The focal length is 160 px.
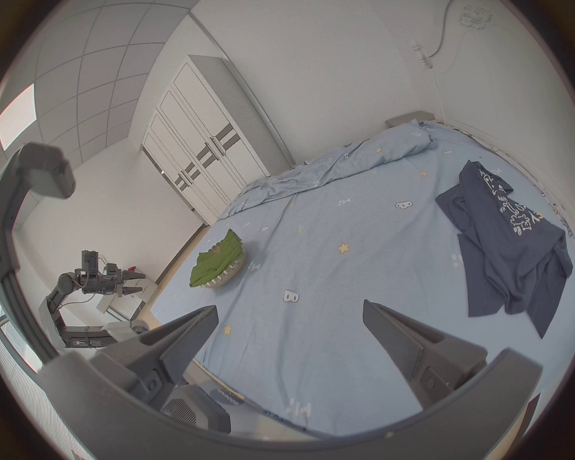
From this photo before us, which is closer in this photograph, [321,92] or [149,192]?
[321,92]

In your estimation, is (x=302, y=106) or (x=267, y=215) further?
(x=302, y=106)

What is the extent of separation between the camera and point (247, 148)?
1.40 m

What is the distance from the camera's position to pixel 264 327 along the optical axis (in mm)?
363

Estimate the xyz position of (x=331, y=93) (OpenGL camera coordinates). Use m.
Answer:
(0.433, 1.342, -1.221)

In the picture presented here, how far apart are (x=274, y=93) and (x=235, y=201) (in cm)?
125.0

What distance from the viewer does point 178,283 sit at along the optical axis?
0.85 m

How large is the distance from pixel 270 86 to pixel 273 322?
2002 mm

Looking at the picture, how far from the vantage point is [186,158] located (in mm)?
1669

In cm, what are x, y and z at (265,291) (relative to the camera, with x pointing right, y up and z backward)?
(-6.9, -18.9, -46.2)

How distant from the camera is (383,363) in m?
0.19

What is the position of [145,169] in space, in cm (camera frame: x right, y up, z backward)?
(-309.5, 132.8, -256.5)

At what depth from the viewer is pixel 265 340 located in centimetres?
33.5

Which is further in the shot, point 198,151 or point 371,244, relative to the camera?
point 198,151

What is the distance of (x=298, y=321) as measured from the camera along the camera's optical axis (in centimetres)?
33.7

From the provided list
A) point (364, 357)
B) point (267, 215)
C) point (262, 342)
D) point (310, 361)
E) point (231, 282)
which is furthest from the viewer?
point (267, 215)

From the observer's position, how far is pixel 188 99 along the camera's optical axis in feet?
3.70

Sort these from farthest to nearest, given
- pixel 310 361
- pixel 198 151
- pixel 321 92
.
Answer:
pixel 198 151 > pixel 321 92 > pixel 310 361

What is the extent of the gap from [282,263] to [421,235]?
416 mm

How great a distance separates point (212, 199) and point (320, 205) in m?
1.87

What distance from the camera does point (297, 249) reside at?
537mm

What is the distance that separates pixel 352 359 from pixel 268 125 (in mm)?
2051

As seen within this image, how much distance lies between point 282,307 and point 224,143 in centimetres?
162.0
